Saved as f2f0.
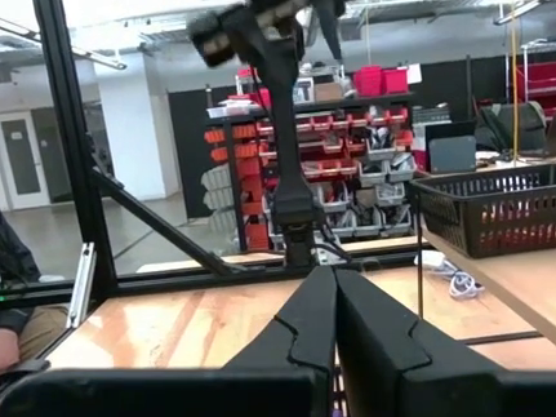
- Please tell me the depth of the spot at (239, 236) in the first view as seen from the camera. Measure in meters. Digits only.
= 2.76
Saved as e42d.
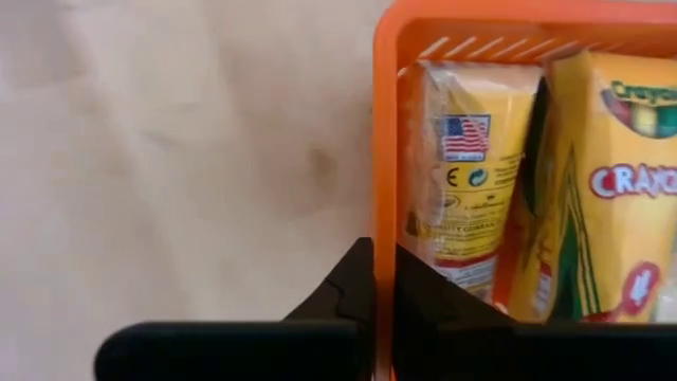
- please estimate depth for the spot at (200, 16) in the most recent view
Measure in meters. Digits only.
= 0.12
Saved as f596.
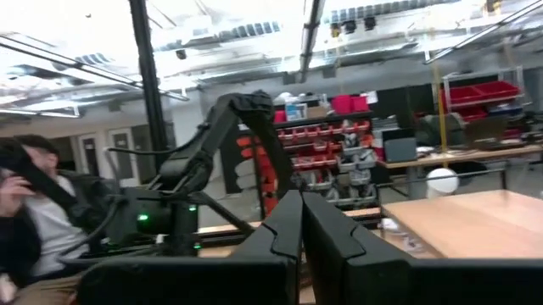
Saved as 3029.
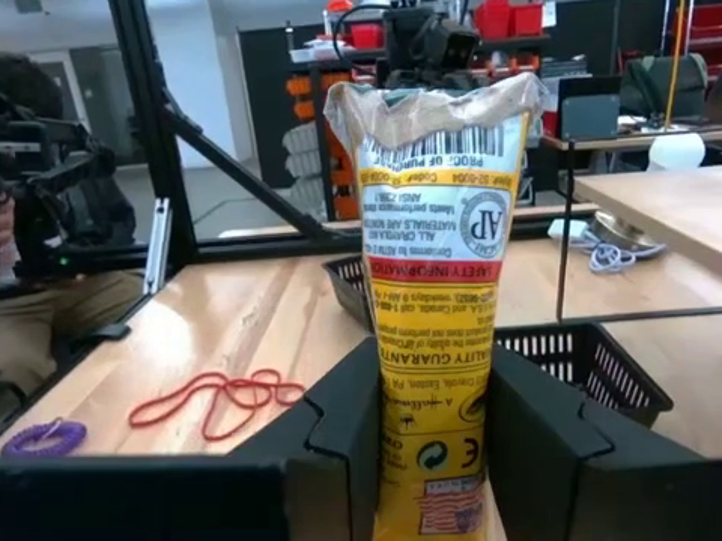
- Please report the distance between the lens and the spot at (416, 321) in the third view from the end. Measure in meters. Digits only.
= 0.07
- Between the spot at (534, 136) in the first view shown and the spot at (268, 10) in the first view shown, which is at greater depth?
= spot at (534, 136) in the first view shown
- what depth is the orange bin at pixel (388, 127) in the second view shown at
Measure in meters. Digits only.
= 0.07
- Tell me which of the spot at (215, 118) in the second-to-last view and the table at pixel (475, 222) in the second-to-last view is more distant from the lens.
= spot at (215, 118) in the second-to-last view
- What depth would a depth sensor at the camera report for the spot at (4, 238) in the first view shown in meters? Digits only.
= 0.79
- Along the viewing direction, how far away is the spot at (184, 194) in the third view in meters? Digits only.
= 0.41
